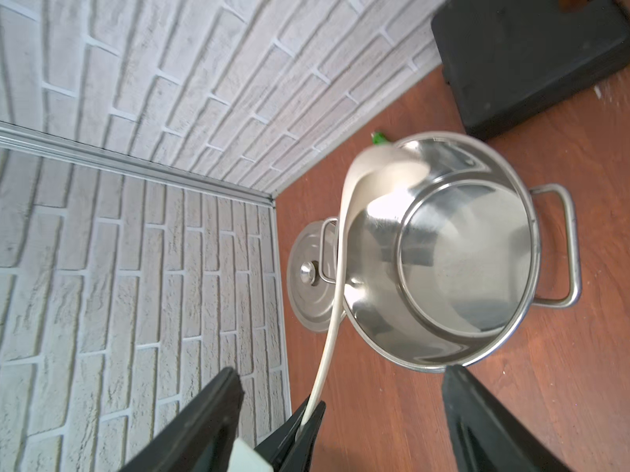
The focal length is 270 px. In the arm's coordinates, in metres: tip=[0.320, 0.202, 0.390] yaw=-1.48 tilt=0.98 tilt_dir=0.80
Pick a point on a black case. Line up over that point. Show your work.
Black case: at (531, 61)
Spot straight below the gripper: (507, 330)
Error right in the image ≈ 0.041 m
Error up in the image ≈ 0.314 m
Image right, in the arm's axes = (cos(yaw), sin(yaw)) = (cos(-1.48), sin(-1.48)) = (0.091, -0.996)
Image up, in the arm's axes = (-sin(yaw), cos(yaw)) = (0.996, 0.091)
Move = error right · image right + error up · image up = 0.041 · (0.091, -0.996) + 0.314 · (0.996, 0.091) = (0.316, -0.012) m
Target = tip + move = (0.320, 0.202) + (0.316, -0.012) = (0.636, 0.190) m
Length of the move = √(0.316² + (-0.012)²) = 0.316 m
Lined up before moving (within 0.02 m)? 0.316 ≥ 0.02, so no
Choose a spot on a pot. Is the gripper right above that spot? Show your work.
Pot: at (387, 265)
Spot straight below the gripper: (507, 330)
Error right in the image ≈ -0.222 m
Error up in the image ≈ 0.081 m
Image right, in the arm's axes = (cos(yaw), sin(yaw)) = (cos(-1.48), sin(-1.48)) = (0.091, -0.996)
Image up, in the arm's axes = (-sin(yaw), cos(yaw)) = (0.996, 0.091)
Move = error right · image right + error up · image up = -0.222 · (0.091, -0.996) + 0.081 · (0.996, 0.091) = (0.060, 0.228) m
Target = tip + move = (0.320, 0.202) + (0.060, 0.228) = (0.380, 0.430) m
Length of the move = √(0.060² + 0.228²) = 0.236 m
Lined up (within 0.02 m)? 0.236 ≥ 0.02, so no
